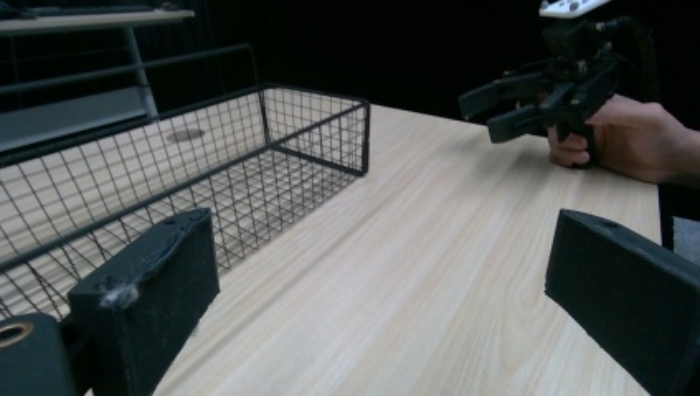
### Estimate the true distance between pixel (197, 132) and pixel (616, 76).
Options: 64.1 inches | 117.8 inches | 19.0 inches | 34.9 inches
19.0 inches

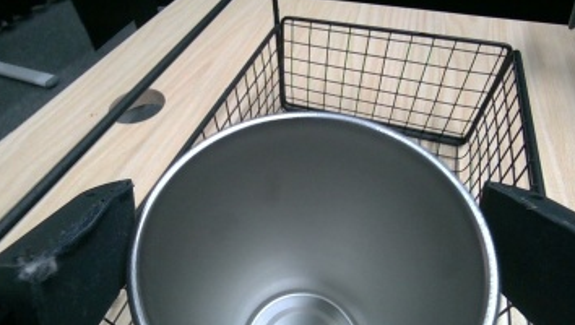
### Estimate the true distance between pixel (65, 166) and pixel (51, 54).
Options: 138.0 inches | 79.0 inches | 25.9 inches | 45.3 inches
79.0 inches

